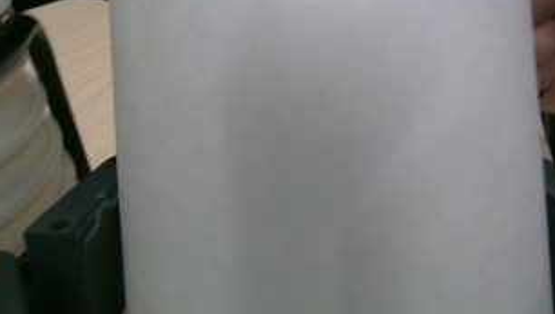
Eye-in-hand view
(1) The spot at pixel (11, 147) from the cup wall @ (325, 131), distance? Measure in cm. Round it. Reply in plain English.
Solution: My estimate is 8 cm.
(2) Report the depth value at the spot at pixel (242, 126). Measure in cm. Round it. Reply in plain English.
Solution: That's 5 cm.
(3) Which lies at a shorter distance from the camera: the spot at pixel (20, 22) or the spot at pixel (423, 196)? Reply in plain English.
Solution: Should be the spot at pixel (423, 196).
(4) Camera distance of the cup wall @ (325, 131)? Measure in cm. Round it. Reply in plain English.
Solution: Around 5 cm.
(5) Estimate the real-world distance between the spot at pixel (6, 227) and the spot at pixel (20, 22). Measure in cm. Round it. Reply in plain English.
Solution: roughly 5 cm
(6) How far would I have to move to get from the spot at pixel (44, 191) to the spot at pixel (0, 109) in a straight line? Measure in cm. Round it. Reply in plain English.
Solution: My estimate is 3 cm.
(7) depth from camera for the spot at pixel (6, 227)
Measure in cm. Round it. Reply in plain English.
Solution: It's about 10 cm away.
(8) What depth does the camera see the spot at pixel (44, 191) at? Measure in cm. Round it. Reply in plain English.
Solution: Roughly 11 cm.
